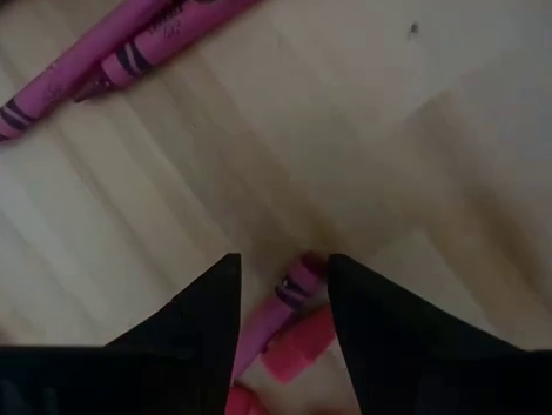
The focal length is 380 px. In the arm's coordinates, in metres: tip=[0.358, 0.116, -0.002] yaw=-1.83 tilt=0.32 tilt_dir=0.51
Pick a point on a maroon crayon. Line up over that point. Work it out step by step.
Maroon crayon: pixel (290, 292)
Where the gripper would land: (290, 273)
Offset right in the picture ≈ 0.001 m
Offset up in the picture ≈ -0.004 m
Picture right, in the arm's axes = (cos(yaw), sin(yaw)) = (cos(-1.83), sin(-1.83)) = (-0.256, -0.967)
Picture up, in the arm's axes = (-sin(yaw), cos(yaw)) = (0.967, -0.256)
Move = offset right × picture right + offset up × picture up = 0.001 × (-0.256, -0.967) + (-0.004) × (0.967, -0.256) = (-0.004, 0.000) m
New position = tip + move = (0.358, 0.116) + (-0.004, 0.000) = (0.354, 0.116) m
Distance to move = √((-0.004)² + 0.000²) = 0.004 m
Lined up before the move (within 0.02 m)? 0.004 < 0.02, so yes
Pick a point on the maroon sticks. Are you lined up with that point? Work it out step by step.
Maroon sticks: pixel (71, 84)
Where the gripper would land: (290, 273)
Offset right in the picture ≈ -0.061 m
Offset up in the picture ≈ 0.054 m
Picture right, in the arm's axes = (cos(yaw), sin(yaw)) = (cos(-1.83), sin(-1.83)) = (-0.256, -0.967)
Picture up, in the arm's axes = (-sin(yaw), cos(yaw)) = (0.967, -0.256)
Move = offset right × picture right + offset up × picture up = -0.061 × (-0.256, -0.967) + 0.054 × (0.967, -0.256) = (0.068, 0.045) m
New position = tip + move = (0.358, 0.116) + (0.068, 0.045) = (0.426, 0.161) m
Distance to move = √(0.068² + 0.045²) = 0.082 m
Lined up (within 0.02 m)? 0.082 ≥ 0.02, so no
